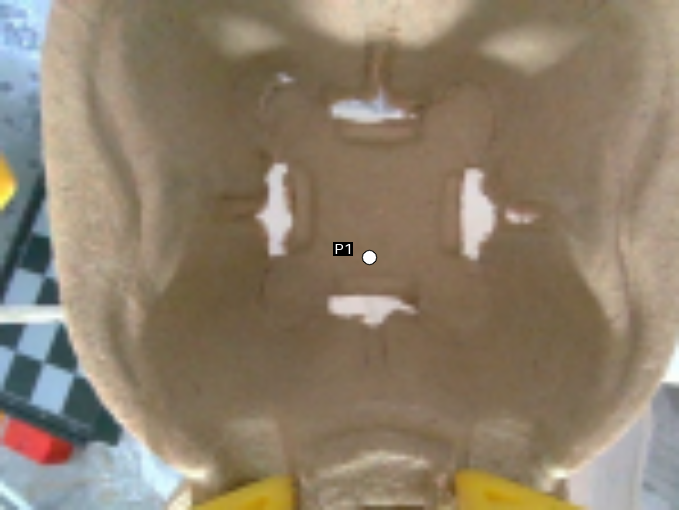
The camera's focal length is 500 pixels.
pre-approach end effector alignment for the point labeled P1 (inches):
left: 0.0, up: 1.4
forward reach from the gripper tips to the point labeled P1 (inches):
1.2
